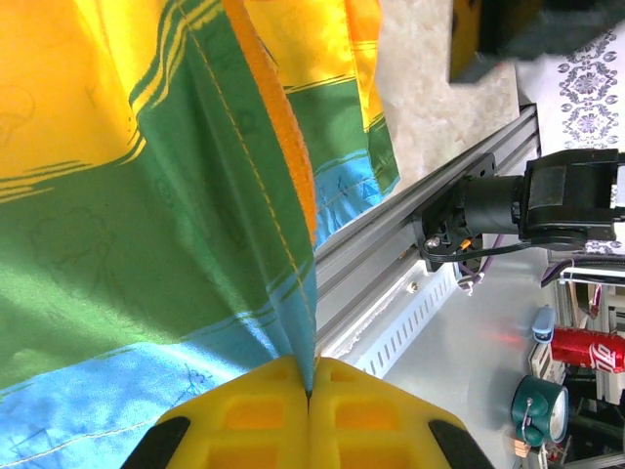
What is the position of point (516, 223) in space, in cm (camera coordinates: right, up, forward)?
(20.9, 1.4, 38.0)

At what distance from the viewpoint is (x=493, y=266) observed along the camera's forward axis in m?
0.524

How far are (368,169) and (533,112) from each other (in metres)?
0.498

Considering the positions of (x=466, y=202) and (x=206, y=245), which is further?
(x=466, y=202)

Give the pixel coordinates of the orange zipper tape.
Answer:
[278, 127]

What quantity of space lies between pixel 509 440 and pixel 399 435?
2.217ft

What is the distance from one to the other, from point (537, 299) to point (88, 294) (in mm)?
707

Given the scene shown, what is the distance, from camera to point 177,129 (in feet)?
0.597

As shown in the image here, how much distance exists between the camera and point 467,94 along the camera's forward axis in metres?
0.455

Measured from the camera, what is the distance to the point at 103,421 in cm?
18.5

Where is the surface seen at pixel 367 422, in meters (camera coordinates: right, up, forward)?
(0.012, -0.035, 0.073)

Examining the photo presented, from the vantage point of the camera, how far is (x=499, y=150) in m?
0.532

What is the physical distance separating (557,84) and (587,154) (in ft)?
1.148

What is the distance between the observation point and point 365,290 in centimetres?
33.4

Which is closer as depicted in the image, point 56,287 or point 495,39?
point 495,39

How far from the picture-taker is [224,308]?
0.674ft

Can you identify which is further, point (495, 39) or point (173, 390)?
point (173, 390)

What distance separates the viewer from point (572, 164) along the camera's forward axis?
0.331 meters
